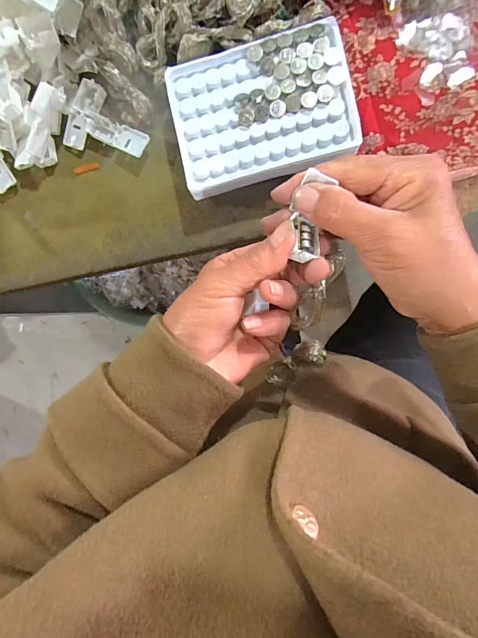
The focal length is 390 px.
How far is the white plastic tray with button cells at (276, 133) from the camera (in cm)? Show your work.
Opposite edges: (177, 141), (352, 85)
True span ≈ 13.7 cm
Span in the image = √((352 − 177)² + (141 − 85)²) = 184 px
Distance from the camera = focal length × true span / span in the image = 390 × 13.7 / 184 = 29.0 cm
